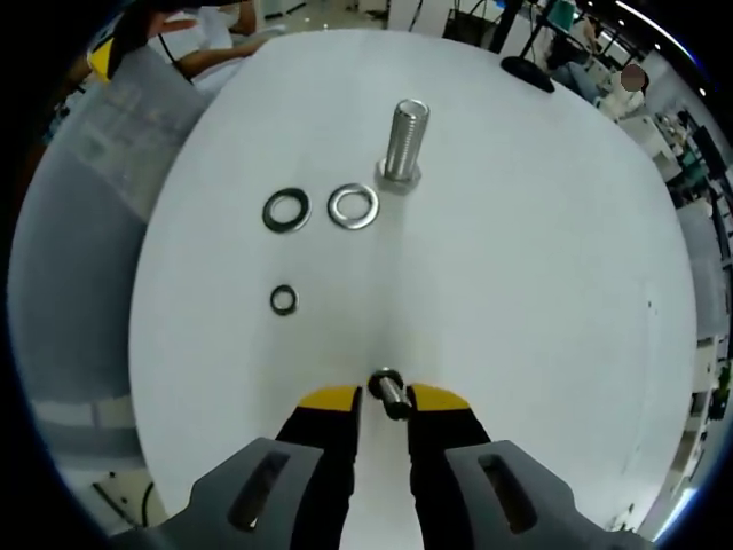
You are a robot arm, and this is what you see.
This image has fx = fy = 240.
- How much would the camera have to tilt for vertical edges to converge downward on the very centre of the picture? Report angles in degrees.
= 15
